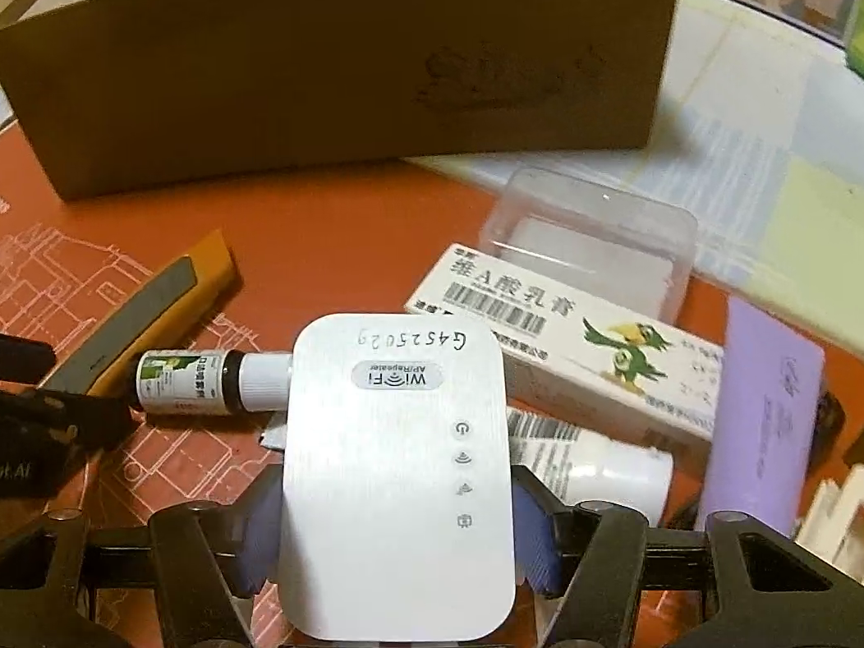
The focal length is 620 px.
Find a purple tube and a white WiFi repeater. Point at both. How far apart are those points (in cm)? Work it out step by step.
Purple tube: pixel (766, 405), depth ≈ 16.3 cm
White WiFi repeater: pixel (401, 471), depth ≈ 13.0 cm
Gap across the image ≈ 11.2 cm
Depth gap = 16.3 - 13.0 = 3.3 cm
Total distance = √(gap across the image² + depth gap²) = √(11.2² + 3.3²) = 11.7 cm
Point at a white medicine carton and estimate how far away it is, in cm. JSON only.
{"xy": [561, 339], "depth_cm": 20.6}
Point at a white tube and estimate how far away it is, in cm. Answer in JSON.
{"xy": [610, 471], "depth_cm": 17.2}
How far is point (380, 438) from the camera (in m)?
0.134
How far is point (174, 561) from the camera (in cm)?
7.6
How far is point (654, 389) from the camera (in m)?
0.190
